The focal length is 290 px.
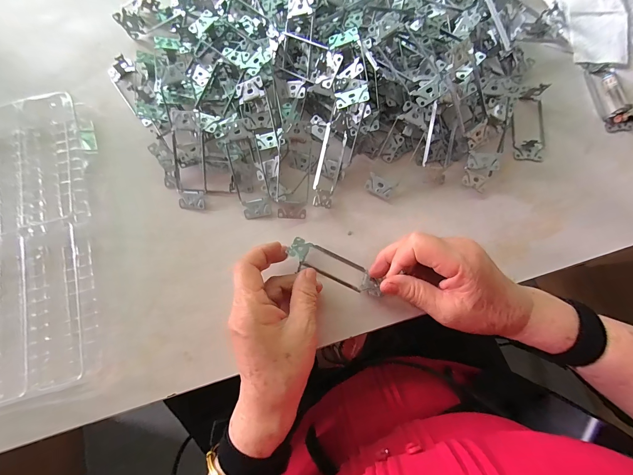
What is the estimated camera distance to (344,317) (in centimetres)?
30.9

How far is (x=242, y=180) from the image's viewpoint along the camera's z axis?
0.344 meters

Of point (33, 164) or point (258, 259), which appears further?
point (33, 164)

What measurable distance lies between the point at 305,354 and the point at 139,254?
0.224m

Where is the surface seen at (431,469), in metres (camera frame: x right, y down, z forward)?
(0.078, 0.159, 0.197)

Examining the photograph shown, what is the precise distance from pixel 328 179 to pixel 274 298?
15.2 cm

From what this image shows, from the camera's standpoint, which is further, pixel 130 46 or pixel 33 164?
pixel 130 46

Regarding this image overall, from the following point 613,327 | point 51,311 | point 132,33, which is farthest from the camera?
point 132,33

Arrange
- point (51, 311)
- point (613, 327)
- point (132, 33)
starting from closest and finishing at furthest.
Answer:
point (613, 327), point (51, 311), point (132, 33)

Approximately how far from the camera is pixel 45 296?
31.9 cm

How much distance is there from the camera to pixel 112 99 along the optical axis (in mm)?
378

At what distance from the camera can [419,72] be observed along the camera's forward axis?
318 mm

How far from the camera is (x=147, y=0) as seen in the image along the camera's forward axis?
15.83 inches

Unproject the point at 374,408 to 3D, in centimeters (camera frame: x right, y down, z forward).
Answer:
(6.5, 19.4, 32.9)

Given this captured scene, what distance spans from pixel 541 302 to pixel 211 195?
1.152ft

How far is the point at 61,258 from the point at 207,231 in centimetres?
17.3

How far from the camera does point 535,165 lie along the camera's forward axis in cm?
34.7

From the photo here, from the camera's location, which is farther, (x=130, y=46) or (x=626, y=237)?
(x=130, y=46)

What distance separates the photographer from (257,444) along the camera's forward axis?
0.227m

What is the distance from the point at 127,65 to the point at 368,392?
1.709 ft

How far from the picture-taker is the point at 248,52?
33.1 centimetres

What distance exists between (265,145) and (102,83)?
257mm

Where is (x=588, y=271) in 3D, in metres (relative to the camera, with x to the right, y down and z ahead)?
(0.718, 0.091, 0.764)
